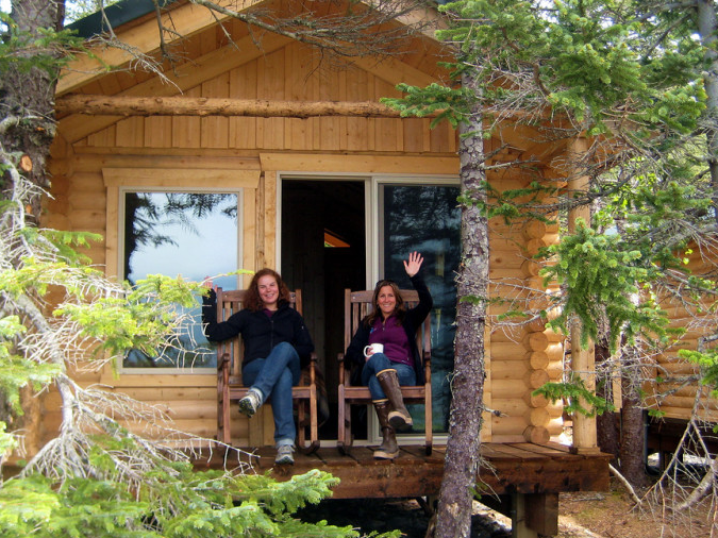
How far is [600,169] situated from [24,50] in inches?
125

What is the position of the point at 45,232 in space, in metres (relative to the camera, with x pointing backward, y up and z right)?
(-3.22, 0.16, -1.40)

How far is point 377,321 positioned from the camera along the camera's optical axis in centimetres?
474

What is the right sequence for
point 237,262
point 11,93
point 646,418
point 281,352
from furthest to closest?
point 646,418 > point 237,262 > point 281,352 > point 11,93

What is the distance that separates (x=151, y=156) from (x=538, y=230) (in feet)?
9.35

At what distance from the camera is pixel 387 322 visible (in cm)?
469

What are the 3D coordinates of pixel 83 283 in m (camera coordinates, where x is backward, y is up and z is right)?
(-2.52, -0.05, -0.96)

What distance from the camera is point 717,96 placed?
4.36 m

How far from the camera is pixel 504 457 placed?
428 cm

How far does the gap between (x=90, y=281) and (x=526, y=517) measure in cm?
325

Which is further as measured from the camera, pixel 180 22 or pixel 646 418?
pixel 646 418

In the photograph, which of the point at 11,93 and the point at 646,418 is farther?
the point at 646,418

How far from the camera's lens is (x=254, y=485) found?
2.83m

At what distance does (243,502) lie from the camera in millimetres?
2625

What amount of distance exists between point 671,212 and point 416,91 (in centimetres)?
135

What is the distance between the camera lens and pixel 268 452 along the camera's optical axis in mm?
4500

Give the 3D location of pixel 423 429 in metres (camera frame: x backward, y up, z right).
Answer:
(-5.10, -1.12, 0.45)

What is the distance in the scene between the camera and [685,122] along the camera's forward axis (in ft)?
11.4

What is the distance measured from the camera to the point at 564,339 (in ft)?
16.6

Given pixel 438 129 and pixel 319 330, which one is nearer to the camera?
pixel 438 129

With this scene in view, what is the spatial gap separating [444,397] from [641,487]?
2.81m

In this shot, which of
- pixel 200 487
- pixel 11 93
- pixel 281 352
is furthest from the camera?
pixel 281 352

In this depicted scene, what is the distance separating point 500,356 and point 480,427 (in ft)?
5.65
